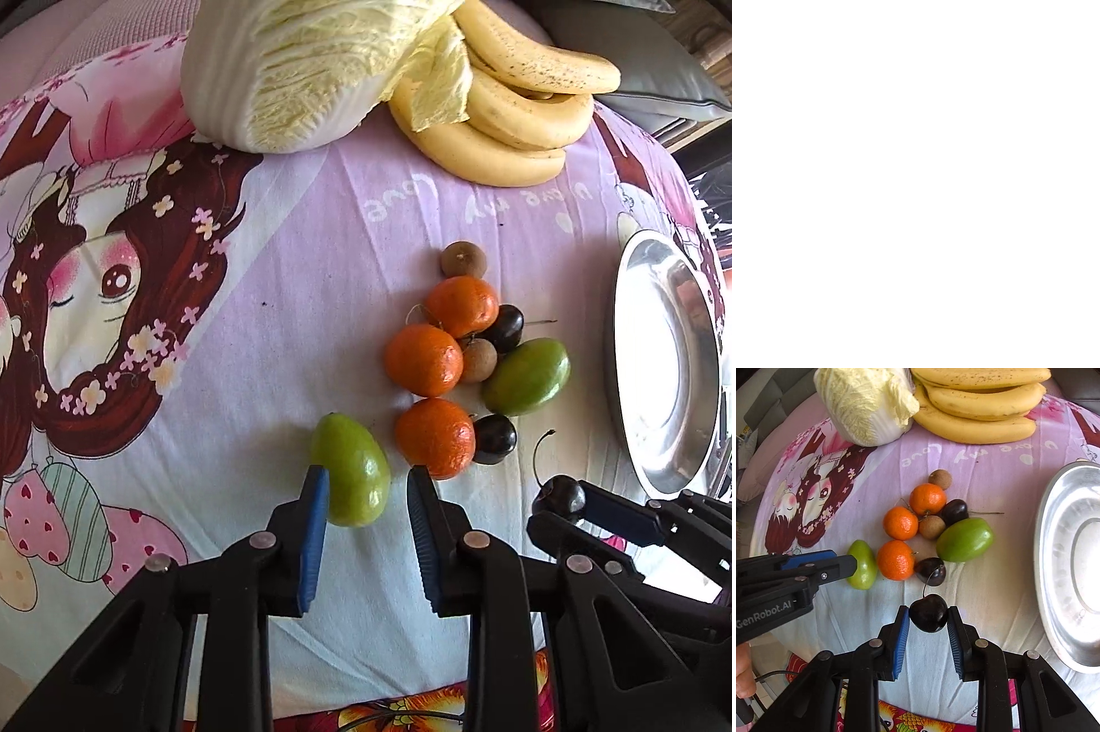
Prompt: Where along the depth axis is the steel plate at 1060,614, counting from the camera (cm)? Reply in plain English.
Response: The z-distance from the camera to the steel plate at 1060,614 is 12.0 centimeters.

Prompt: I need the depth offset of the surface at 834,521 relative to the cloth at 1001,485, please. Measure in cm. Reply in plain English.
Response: Compared with the cloth at 1001,485, the surface at 834,521 is farther from the lens by 6.5 centimeters.

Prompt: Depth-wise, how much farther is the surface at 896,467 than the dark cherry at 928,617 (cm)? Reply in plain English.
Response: The depth gap between the dark cherry at 928,617 and the farther surface at 896,467 is 9.7 centimeters.

